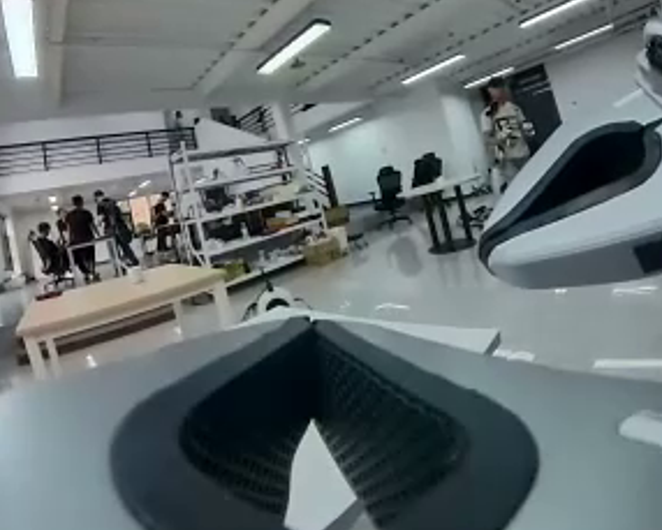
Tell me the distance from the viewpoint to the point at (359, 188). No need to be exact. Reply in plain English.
It's about 5.8 m away.
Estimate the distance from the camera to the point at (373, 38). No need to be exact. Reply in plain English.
I'd say 3.9 m.
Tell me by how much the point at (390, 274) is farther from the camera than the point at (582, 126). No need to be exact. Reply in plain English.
3.6 m more distance.
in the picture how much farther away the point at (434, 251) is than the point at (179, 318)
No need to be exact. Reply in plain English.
About 1.5 m.
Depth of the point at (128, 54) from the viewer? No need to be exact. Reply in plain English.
Estimated at 2.8 m.
